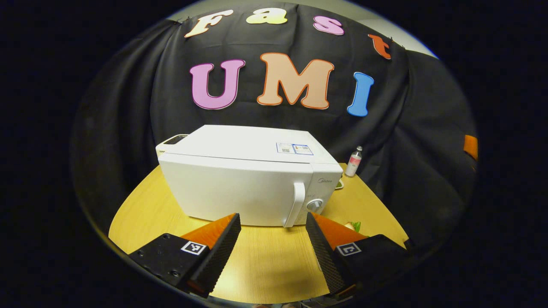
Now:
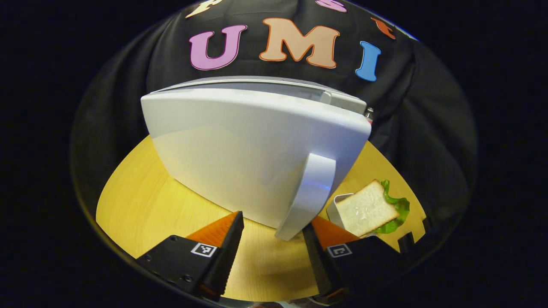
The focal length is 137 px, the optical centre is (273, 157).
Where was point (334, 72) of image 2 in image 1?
[327, 112]
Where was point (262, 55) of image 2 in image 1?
[259, 99]
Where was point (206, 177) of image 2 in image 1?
hidden
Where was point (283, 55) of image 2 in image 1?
[279, 99]
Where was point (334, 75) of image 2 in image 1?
[327, 116]
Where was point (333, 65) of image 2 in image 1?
[326, 105]
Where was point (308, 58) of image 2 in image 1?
[302, 100]
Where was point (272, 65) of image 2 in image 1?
[269, 107]
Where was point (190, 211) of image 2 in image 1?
hidden
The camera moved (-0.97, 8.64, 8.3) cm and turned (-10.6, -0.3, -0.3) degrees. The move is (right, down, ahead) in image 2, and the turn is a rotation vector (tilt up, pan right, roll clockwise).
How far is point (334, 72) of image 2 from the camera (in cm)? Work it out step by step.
In image 1: (327, 112)
Lens distortion: too large to triangulate
Depth by eye ≈ 45.9 cm
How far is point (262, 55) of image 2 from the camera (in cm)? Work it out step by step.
In image 1: (259, 99)
Lens distortion: too large to triangulate
Depth by eye ≈ 44.1 cm
